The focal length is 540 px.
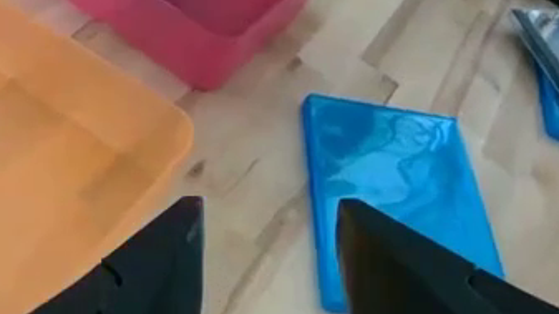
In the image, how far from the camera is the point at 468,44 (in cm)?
63.3

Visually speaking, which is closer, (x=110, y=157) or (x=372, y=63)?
(x=110, y=157)

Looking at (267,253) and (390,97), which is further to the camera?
(390,97)

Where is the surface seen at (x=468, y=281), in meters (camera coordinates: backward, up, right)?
(-0.074, -0.016, 0.025)

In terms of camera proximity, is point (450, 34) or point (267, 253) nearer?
point (267, 253)

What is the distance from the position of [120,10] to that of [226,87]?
109mm

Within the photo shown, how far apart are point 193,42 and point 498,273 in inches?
11.68

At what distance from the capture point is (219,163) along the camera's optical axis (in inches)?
16.32

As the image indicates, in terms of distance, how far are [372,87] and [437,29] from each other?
0.156 metres

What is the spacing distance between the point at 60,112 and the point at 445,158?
1.075ft

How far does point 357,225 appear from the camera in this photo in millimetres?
95

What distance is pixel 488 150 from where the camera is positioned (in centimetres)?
53.6

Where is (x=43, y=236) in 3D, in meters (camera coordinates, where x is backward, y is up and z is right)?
(-0.332, -0.051, -0.150)

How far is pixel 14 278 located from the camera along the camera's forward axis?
312mm

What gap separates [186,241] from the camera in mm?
83

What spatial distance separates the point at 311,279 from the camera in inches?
15.26

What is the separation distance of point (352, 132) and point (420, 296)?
40.0 centimetres

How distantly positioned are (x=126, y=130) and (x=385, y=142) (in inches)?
8.79

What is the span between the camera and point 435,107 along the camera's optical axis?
0.547m

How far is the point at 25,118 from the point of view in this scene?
1.221ft

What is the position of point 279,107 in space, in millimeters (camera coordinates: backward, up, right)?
(-472, 44, -1)
